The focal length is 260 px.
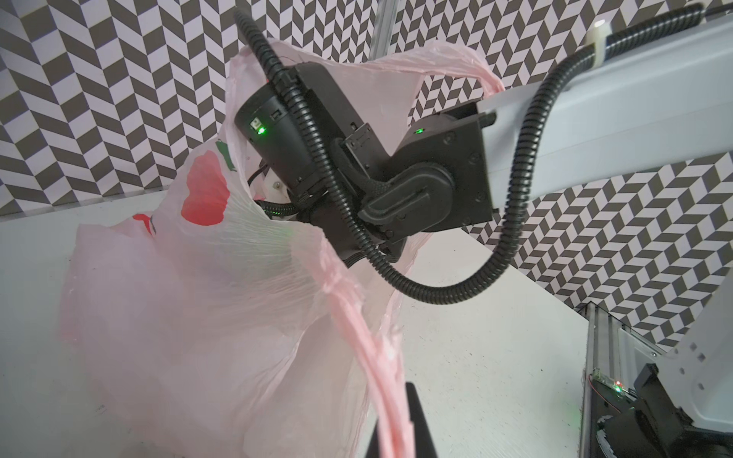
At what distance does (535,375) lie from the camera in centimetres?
39.9

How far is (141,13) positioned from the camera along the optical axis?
0.322m

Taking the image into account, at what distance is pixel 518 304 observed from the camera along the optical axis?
50.5cm

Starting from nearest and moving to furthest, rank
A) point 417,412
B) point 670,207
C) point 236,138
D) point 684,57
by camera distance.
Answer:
point 417,412, point 684,57, point 236,138, point 670,207

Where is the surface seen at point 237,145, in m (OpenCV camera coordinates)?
(-0.101, -0.063, 0.172)

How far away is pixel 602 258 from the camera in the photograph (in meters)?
0.559

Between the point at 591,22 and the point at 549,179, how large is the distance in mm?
499

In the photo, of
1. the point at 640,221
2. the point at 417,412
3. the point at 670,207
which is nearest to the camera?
the point at 417,412

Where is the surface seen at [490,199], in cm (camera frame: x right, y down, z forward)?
(6.1, -2.5, 15.0)

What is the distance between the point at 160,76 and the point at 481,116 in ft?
1.536

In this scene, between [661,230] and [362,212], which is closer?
[362,212]

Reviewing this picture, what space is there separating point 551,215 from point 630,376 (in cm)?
32.0

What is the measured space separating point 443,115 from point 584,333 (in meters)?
0.550

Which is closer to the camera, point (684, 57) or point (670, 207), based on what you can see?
point (684, 57)

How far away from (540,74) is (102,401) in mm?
749

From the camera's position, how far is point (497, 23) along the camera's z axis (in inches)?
19.61

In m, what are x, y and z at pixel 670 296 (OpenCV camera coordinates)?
(0.576, 0.096, 0.516)

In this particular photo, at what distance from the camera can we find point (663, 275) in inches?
20.10

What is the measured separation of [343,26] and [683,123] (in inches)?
23.97

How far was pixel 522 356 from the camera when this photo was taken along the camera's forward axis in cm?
41.7

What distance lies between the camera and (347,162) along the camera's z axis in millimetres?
152

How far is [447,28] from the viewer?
0.547 metres

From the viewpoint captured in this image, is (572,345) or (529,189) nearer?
(529,189)
